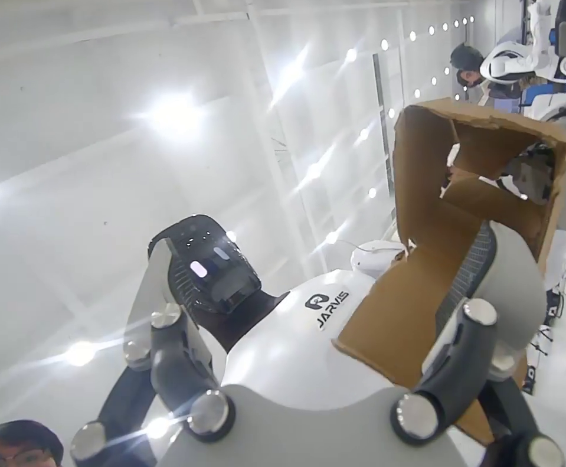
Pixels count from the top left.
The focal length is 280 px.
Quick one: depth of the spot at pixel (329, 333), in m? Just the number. 0.357
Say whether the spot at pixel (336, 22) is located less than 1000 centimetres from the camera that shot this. Yes
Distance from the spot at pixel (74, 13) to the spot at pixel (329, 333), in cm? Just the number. 431.8
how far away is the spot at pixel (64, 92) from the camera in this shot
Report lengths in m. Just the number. 3.090
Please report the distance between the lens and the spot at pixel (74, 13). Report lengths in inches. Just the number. 117.7
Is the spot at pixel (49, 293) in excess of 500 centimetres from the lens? No
